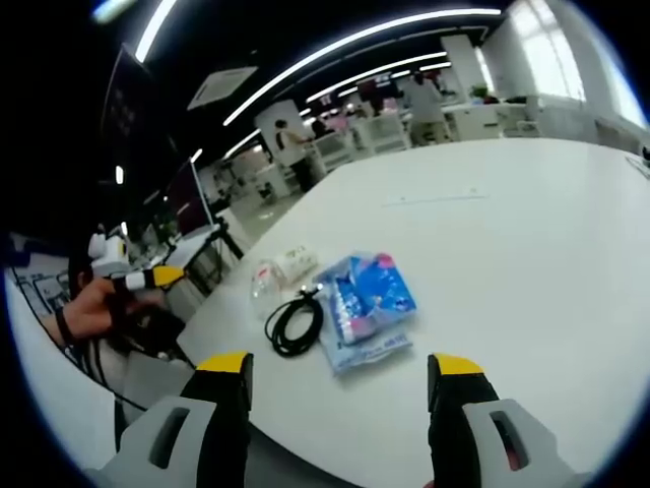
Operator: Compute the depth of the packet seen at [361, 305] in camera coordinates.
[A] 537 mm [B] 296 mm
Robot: B
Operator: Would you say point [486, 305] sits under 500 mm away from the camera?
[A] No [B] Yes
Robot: B
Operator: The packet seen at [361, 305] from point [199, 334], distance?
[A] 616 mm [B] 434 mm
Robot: B
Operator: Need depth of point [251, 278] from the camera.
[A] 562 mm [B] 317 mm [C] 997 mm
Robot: A
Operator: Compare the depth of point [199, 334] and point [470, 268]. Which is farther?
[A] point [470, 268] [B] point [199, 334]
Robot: B
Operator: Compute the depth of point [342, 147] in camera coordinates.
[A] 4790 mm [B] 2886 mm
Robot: B
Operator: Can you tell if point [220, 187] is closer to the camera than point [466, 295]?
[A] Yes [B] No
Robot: B
